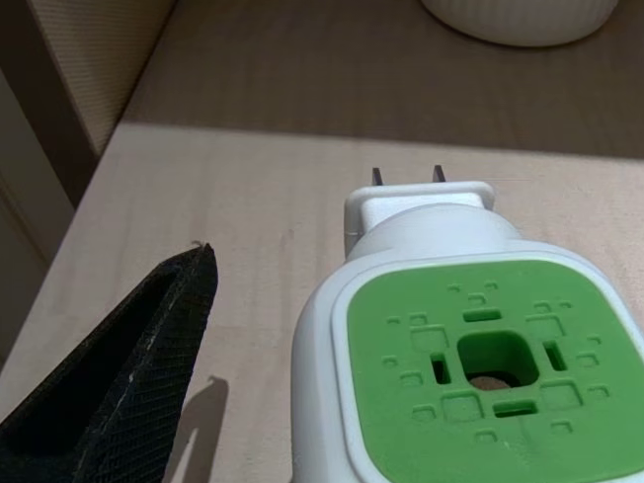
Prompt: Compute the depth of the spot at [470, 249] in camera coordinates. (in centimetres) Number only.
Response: 9.5

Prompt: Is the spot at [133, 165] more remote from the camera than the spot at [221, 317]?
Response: Yes.

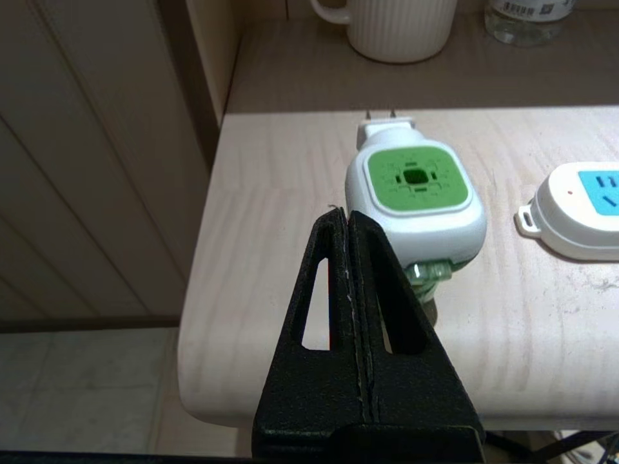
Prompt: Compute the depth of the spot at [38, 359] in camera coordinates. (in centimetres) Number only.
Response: 100.7

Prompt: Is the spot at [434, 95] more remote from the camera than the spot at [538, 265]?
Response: Yes.

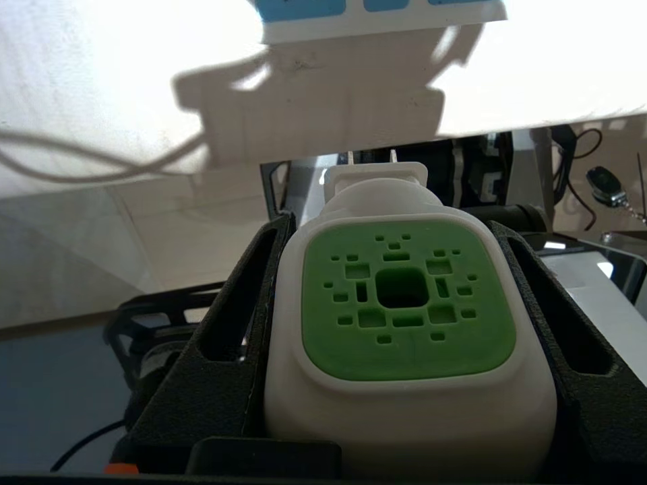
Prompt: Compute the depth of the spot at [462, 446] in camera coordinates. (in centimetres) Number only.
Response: 6.4

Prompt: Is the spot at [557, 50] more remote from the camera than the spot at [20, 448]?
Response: No.

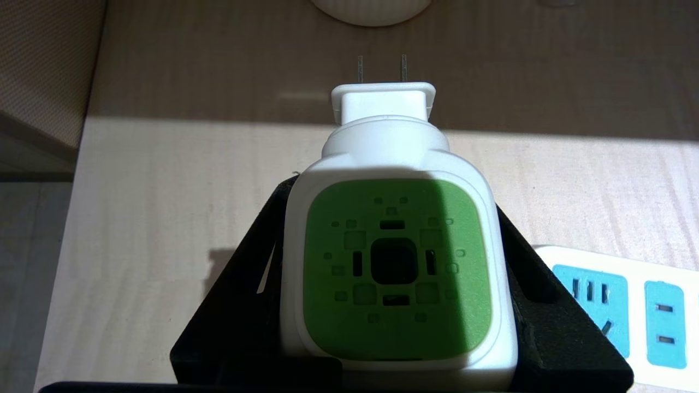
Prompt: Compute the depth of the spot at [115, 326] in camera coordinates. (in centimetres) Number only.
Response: 15.8

